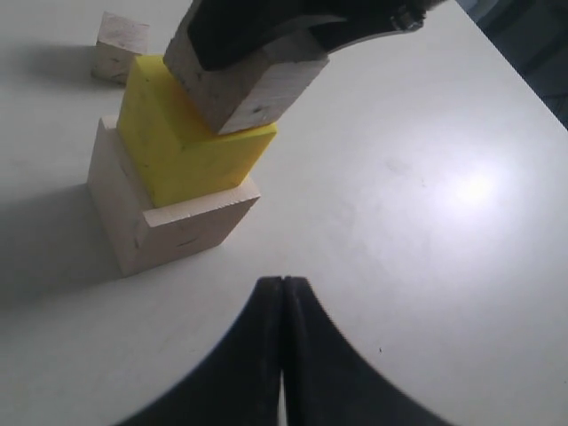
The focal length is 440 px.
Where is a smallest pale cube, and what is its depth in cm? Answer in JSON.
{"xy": [122, 37], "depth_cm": 36.4}
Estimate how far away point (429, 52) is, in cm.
69.8
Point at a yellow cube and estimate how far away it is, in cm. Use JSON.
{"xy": [184, 161], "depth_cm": 22.2}
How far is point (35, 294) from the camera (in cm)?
27.8
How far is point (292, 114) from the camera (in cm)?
47.7
